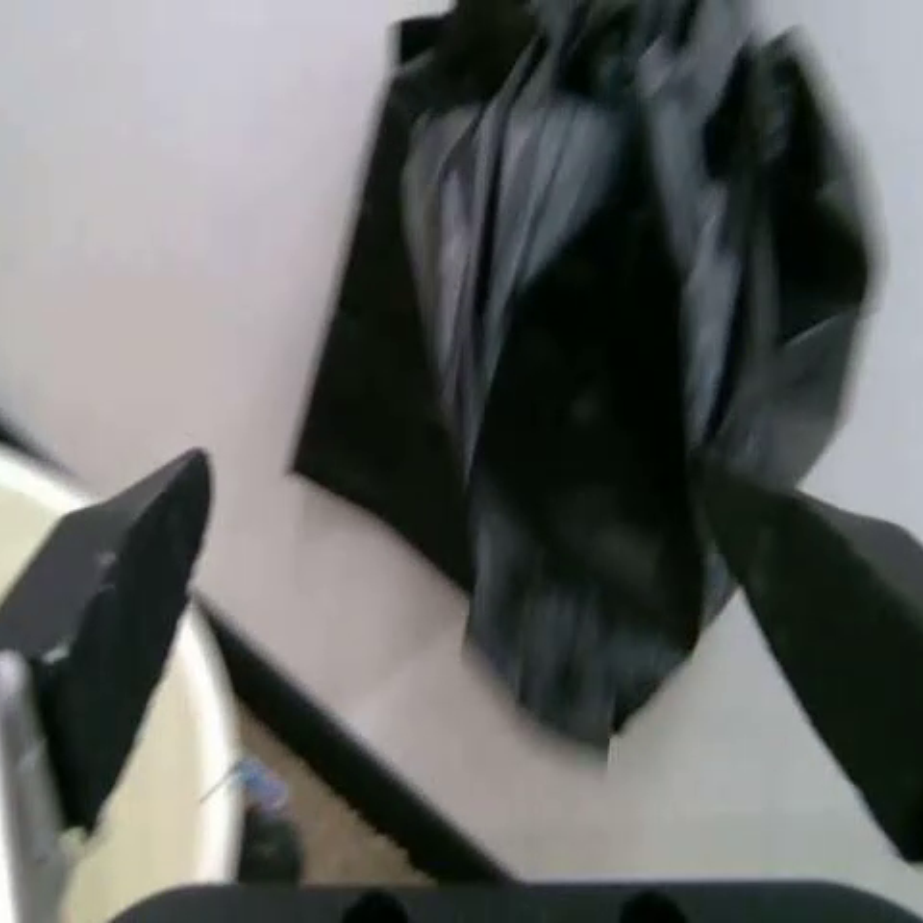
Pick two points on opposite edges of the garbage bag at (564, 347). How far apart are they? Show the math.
True span: about 32.6 cm
Endpoints: (341, 292), (837, 416)
Span in pixels = sqrt((837 - 341)^2 + (416 - 292)^2) = 511 px
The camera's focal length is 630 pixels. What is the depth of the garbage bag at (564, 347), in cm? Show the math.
Distance from the camera = focal length * true span / span in pixels = 630 * 32.6 / 511 = 40.2 cm
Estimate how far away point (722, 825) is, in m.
0.451
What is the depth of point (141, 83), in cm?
53.2
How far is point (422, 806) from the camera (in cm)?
53.8
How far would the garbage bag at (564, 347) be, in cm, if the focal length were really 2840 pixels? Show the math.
Distance from the camera = focal length * true span / span in pixels = 2840 * 32.6 / 511 = 181.2 cm
